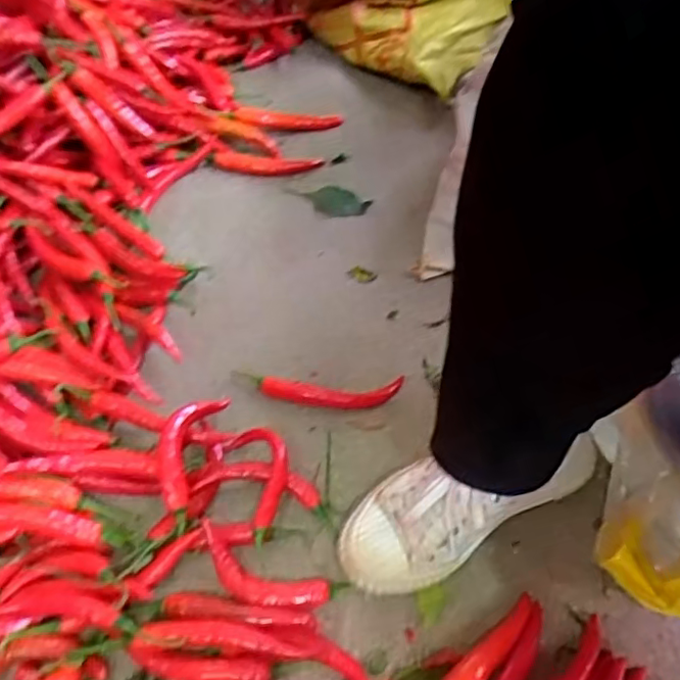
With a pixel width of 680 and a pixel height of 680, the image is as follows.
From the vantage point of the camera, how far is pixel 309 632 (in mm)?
481

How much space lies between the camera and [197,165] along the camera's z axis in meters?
0.769

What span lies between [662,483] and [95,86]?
27.88 inches

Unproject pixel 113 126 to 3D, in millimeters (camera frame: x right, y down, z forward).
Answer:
(-268, -253, 732)

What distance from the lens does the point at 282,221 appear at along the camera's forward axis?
0.730 meters

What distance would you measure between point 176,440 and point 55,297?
0.756ft

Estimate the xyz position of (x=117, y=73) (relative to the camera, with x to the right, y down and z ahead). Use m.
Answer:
(-0.263, -0.317, 0.732)

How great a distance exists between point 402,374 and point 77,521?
1.062ft

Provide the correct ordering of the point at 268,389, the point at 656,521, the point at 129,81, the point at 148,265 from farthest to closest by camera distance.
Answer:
the point at 129,81 > the point at 148,265 > the point at 268,389 > the point at 656,521

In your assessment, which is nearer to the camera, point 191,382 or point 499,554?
point 499,554

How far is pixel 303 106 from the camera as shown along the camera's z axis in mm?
827

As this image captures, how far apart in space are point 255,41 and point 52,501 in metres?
0.649

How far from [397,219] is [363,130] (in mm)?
155

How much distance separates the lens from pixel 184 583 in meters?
0.508

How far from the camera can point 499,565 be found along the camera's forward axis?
513 mm

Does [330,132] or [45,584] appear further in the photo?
[330,132]

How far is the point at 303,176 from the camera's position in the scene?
30.37 inches

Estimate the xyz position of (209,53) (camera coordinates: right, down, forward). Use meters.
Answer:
(-0.179, -0.394, 0.851)

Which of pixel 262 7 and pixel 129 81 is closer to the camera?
pixel 129 81

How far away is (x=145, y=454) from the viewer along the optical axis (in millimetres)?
558

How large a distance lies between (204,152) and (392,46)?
0.965ft

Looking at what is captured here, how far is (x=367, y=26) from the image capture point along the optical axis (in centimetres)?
82.7

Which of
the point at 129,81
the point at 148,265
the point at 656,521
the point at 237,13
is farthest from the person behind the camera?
the point at 237,13
